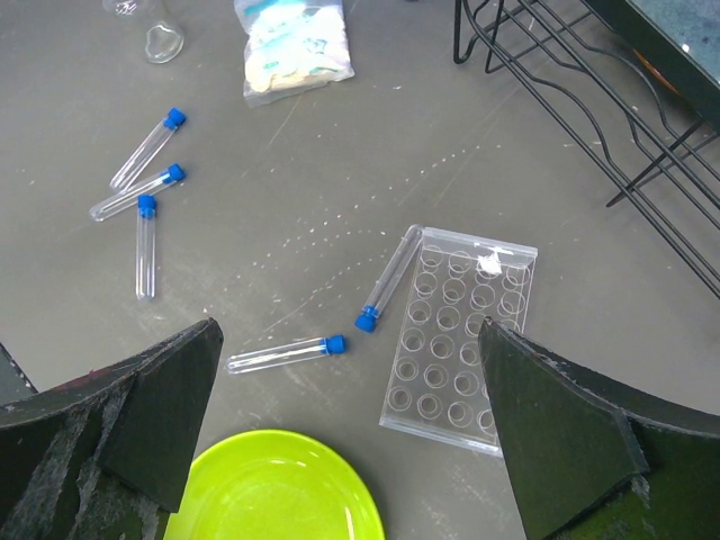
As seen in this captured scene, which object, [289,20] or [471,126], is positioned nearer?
[471,126]

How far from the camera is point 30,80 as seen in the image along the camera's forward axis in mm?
417

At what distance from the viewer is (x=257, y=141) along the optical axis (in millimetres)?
371

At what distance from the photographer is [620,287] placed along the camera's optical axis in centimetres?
30.7

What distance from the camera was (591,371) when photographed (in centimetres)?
10.0

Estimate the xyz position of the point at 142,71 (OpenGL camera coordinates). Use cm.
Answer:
(-20.2, 18.8, -40.4)

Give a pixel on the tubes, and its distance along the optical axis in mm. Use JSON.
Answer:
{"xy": [144, 150], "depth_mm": 380}

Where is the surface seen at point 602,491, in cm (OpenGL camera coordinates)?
(4.3, -3.9, -7.7)

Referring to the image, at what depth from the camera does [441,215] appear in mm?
336

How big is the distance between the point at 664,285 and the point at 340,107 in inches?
11.04

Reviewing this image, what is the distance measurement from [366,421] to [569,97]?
295 mm

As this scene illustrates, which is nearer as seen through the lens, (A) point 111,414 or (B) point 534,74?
(A) point 111,414

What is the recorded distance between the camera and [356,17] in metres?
0.39

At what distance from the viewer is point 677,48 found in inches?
6.97

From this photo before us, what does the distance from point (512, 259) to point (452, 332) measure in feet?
0.23

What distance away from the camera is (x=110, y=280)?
0.35 m
